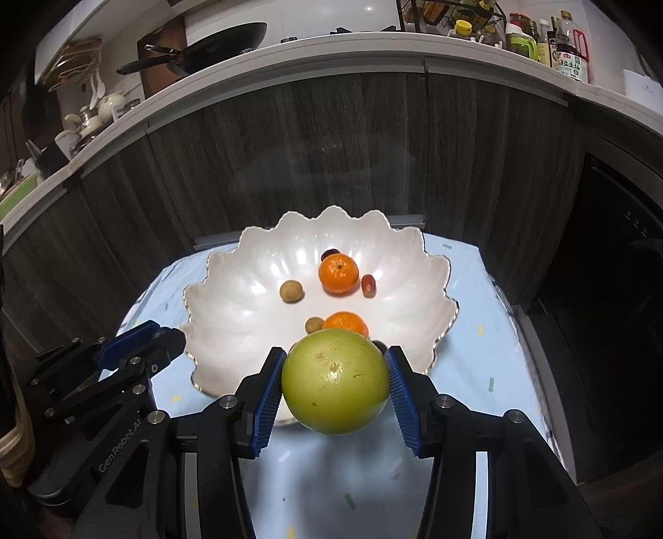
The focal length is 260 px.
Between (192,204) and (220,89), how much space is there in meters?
0.281

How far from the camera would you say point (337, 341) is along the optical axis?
9.7 cm

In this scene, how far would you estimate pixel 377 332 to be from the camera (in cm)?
26.7

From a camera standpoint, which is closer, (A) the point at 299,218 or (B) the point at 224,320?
(B) the point at 224,320

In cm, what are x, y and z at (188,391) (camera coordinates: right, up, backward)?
(-16.7, -12.0, -23.8)

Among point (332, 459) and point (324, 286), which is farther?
point (324, 286)

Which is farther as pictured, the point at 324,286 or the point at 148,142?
the point at 148,142

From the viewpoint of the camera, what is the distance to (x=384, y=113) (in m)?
0.380

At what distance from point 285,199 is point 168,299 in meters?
0.312

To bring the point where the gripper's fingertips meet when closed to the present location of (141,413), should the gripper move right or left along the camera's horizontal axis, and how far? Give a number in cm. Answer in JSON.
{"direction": "left", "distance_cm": 8.0}

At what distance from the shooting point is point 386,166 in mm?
458

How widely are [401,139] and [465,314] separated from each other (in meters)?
0.343

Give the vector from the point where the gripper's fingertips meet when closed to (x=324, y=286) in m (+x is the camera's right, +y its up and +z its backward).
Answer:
(-0.014, 0.035, -0.176)

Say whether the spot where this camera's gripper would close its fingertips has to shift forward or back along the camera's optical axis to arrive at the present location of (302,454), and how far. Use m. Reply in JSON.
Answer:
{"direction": "forward", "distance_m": 0.059}

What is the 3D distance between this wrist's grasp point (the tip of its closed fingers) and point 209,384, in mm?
128

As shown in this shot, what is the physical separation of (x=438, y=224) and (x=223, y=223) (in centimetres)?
50.5

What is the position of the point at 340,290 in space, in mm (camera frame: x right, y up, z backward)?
(7, -6, -300)

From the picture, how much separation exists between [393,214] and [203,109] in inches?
18.29

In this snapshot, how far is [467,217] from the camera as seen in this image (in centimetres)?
51.7

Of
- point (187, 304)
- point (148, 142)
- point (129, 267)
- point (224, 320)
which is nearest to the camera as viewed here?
point (187, 304)

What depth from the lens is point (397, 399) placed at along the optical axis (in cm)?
9.1

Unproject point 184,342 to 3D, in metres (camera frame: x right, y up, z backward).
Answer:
(-0.102, -0.038, -0.149)

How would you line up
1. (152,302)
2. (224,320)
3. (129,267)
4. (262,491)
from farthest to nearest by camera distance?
(129,267), (152,302), (224,320), (262,491)

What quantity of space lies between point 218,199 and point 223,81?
271mm

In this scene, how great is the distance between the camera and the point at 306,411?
87 millimetres

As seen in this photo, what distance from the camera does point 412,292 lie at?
275 mm

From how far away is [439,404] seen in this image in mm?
70
